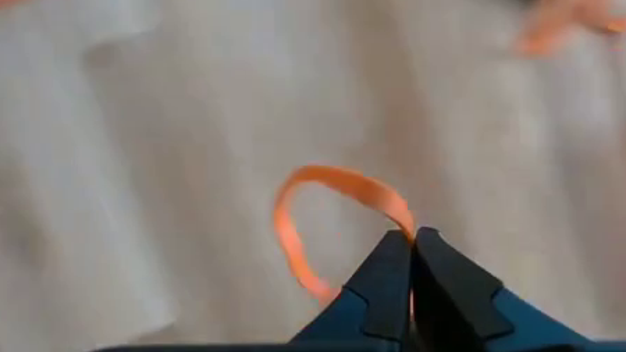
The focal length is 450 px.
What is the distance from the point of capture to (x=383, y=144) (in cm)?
24.0

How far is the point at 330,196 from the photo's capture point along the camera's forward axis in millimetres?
243

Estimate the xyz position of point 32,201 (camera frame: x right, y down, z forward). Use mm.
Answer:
(-136, 12, 240)

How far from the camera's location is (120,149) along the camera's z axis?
0.24 metres

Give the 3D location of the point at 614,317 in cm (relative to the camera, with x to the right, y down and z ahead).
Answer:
(18.4, 8.7, 25.6)

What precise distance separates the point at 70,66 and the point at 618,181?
30.0 centimetres

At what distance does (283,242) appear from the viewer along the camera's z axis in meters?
0.25

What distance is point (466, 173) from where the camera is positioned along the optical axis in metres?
0.24

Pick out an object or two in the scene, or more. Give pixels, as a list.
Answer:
- orange rubber band [322, 199]

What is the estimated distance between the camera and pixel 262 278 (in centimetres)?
24.8

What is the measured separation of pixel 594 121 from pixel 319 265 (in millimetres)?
176

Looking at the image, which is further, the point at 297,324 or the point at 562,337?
the point at 297,324

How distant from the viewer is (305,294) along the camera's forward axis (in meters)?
0.25

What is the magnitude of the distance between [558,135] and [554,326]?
0.707 ft

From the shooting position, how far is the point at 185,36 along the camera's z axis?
23.1 centimetres

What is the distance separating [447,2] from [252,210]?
0.15 metres
